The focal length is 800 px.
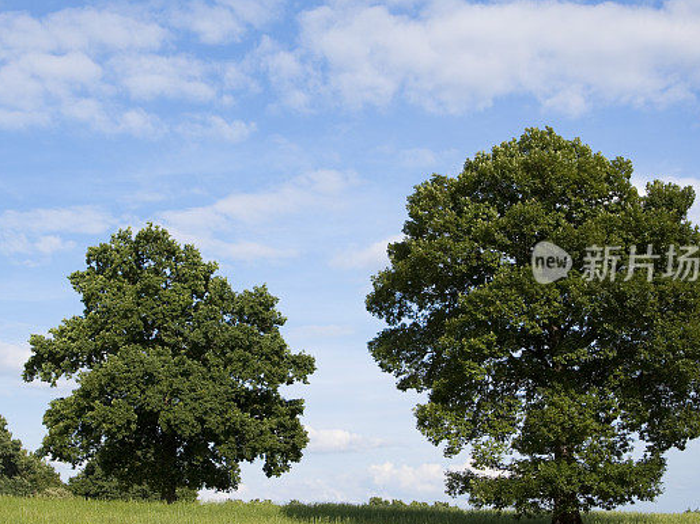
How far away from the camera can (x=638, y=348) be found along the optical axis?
30.2 m

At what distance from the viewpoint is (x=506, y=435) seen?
3031cm

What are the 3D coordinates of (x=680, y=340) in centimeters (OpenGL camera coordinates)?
(1152, -274, -2909)

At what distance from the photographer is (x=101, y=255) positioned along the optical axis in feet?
145

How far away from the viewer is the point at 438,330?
1326 inches

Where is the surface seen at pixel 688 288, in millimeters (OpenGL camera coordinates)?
(12088, -957, -29812)

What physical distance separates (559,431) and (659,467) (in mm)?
4588

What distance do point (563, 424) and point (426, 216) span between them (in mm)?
9924

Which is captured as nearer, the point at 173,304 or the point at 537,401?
the point at 537,401

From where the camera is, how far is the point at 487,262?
101 ft

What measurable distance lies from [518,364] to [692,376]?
236 inches

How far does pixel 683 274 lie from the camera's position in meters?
31.0

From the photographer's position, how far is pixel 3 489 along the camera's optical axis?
69.3 m

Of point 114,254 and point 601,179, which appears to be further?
point 114,254

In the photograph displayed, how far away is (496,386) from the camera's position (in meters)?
32.3

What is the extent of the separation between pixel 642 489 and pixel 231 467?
21838 millimetres

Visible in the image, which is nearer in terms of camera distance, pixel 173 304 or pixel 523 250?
pixel 523 250

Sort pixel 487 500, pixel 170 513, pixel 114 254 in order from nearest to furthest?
pixel 487 500 → pixel 170 513 → pixel 114 254

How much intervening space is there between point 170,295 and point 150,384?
4.99m

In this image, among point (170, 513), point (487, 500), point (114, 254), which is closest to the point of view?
point (487, 500)

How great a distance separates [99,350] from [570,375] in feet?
79.4

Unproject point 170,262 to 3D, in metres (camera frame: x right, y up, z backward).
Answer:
(-9.93, -0.05, -43.84)

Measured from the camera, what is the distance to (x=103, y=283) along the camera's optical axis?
42.7 m
